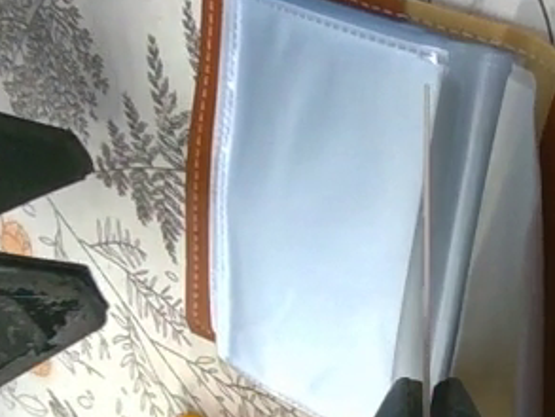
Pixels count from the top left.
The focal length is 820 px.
the spot at (150,239) depth value (millimeters) = 249
the spot at (518,35) camera depth (millimeters) = 147
depth reading for the spot at (148,10) (millimeters) = 223
the spot at (379,355) depth estimate (millimeters) = 176
depth of the spot at (139,228) (millimeters) = 251
deeper object, the spot at (438,209) vs the spot at (205,349) = spot at (205,349)
